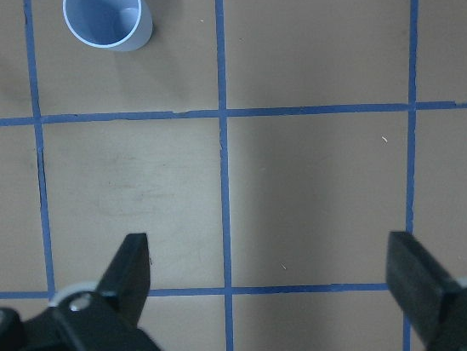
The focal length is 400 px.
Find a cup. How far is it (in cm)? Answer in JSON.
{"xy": [107, 14], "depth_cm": 48.5}
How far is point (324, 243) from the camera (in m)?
0.524
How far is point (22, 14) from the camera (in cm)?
50.0
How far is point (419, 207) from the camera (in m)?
0.516
